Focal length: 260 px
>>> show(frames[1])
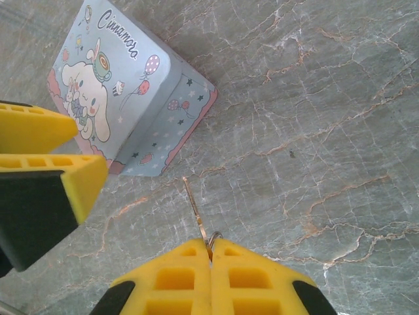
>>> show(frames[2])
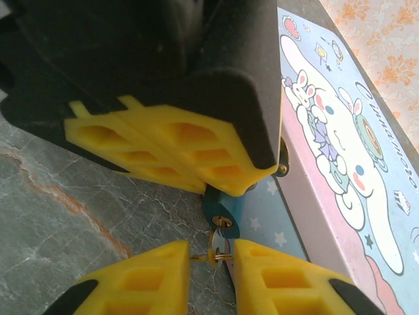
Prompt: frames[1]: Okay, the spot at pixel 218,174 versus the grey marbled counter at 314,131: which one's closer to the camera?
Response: the grey marbled counter at 314,131

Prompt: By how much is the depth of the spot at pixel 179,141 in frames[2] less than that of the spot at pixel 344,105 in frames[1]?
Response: 5.7 in

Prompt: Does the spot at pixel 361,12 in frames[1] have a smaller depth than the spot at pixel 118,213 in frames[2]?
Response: nope

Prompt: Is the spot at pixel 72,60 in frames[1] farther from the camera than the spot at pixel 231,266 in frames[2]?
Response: yep

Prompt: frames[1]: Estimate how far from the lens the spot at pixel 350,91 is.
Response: 7.7 in

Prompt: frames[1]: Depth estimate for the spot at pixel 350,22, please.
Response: 7.9 in

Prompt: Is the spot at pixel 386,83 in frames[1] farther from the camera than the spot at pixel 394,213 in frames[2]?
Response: yep

